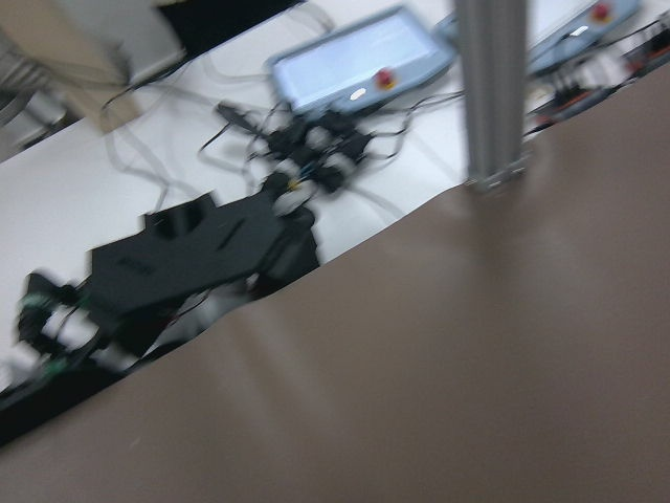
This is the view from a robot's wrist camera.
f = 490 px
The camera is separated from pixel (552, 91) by 72 cm.
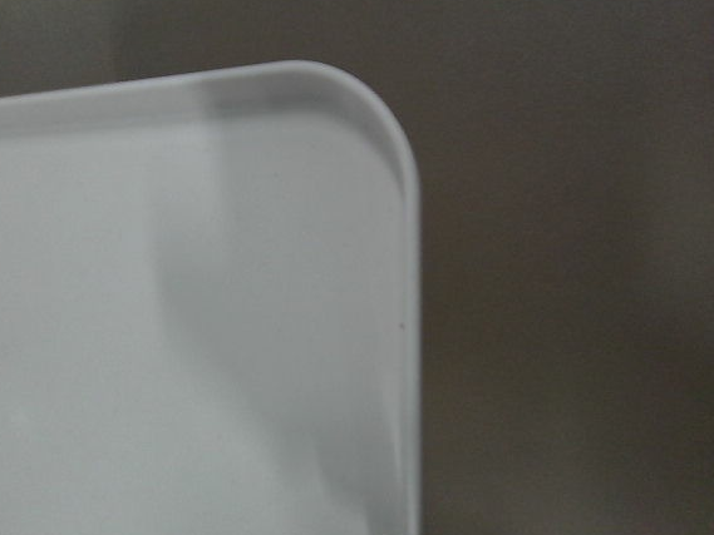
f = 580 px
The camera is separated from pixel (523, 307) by 27 cm.
